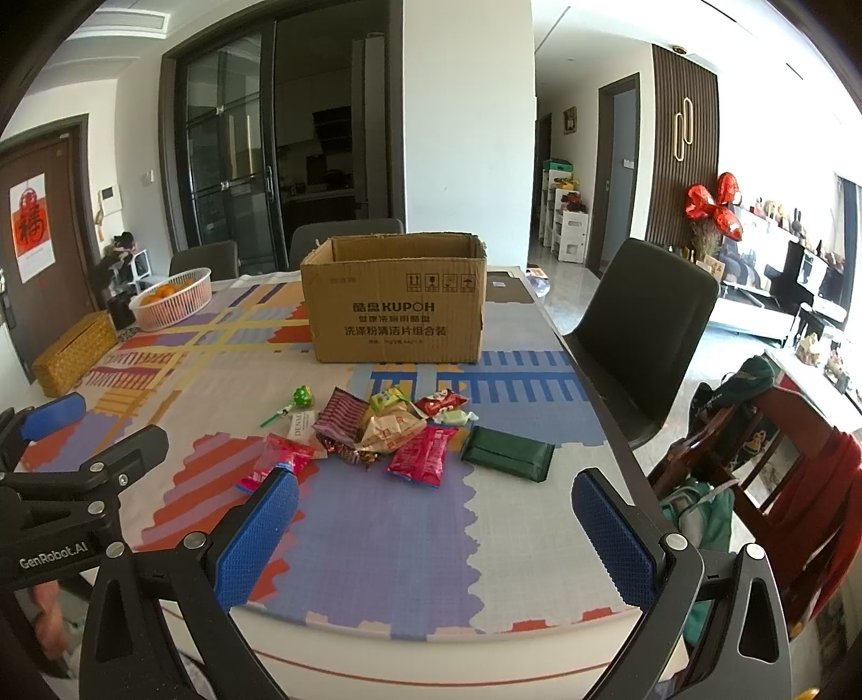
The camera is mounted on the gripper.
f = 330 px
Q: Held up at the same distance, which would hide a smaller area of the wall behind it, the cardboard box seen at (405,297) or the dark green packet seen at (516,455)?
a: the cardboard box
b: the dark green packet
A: b
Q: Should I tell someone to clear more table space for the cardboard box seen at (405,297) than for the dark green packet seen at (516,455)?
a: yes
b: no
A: a
